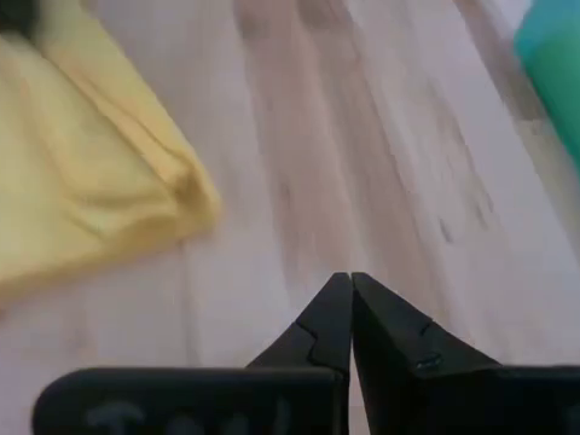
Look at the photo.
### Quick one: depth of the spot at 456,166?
About 237 mm.

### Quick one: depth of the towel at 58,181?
About 188 mm.

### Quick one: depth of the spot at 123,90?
About 205 mm.

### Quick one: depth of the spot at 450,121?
About 251 mm.

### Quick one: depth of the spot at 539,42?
About 269 mm.

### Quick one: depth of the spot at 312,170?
About 216 mm.

